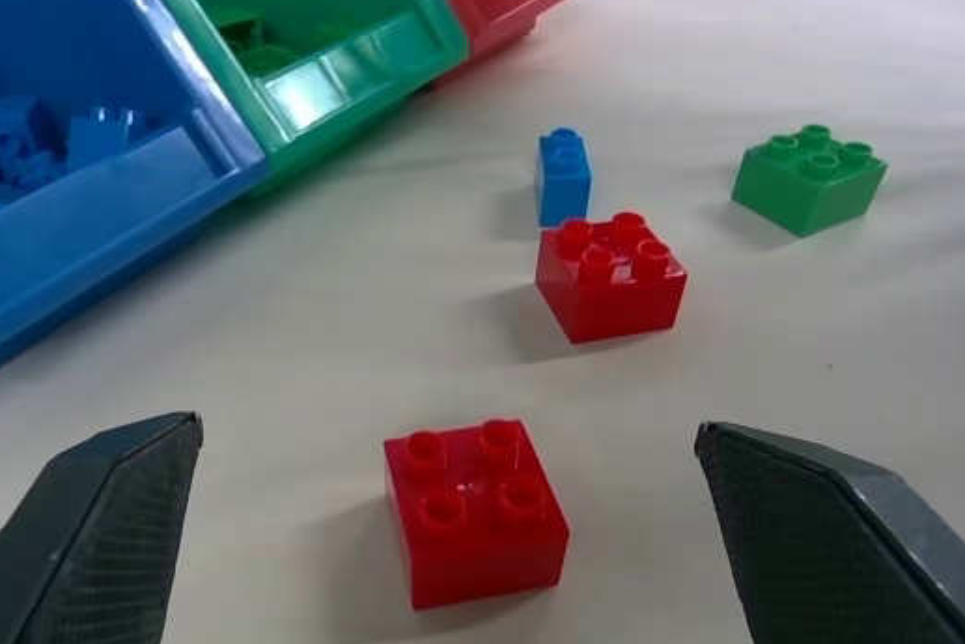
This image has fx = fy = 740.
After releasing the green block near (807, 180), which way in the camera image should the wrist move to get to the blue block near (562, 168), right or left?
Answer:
left
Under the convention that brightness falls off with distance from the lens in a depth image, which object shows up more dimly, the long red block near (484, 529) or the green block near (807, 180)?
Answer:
the green block
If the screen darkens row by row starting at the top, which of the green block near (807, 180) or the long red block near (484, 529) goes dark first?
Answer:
the green block
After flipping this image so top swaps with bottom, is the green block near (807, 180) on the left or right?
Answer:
right
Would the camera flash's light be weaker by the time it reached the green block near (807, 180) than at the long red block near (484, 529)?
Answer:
yes
